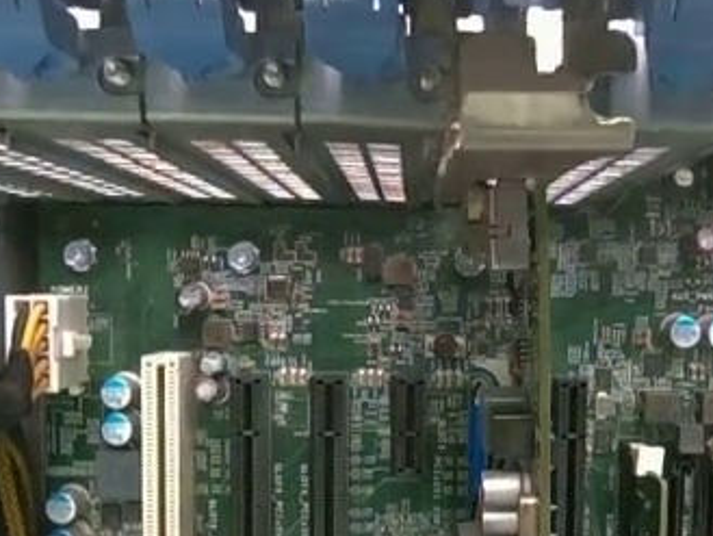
The straight-line distance between the point at (612, 24) and the motherboard at (345, 313) is 12.4 centimeters.
The actual distance between the point at (37, 487) and the point at (118, 400) is close to 3.2 centimeters.
In camera coordinates, the motherboard at (345, 313) has a depth of 22.3 centimeters.
The point at (105, 116) lies at a distance from the point at (35, 298) of about 10.1 centimeters.
From the camera's viewpoint, the closer of the point at (18, 215) and the point at (105, 116) is the point at (105, 116).
